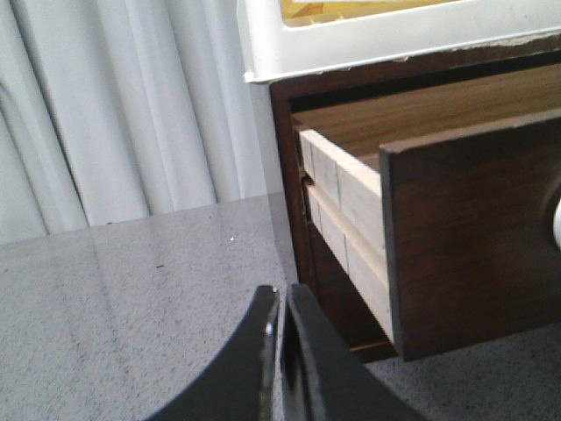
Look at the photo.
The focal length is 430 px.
Q1. Estimate how far from the lens the surface at (491, 181) is. A rough figure will do.
A1. ~142 mm

Q2. Which sits closer to the camera, the surface at (117, 135) or the surface at (292, 317), in this frame?
A2. the surface at (292, 317)

Q3. For this image, determine the depth of the surface at (223, 53). A rough figure will do.
A3. ~759 mm

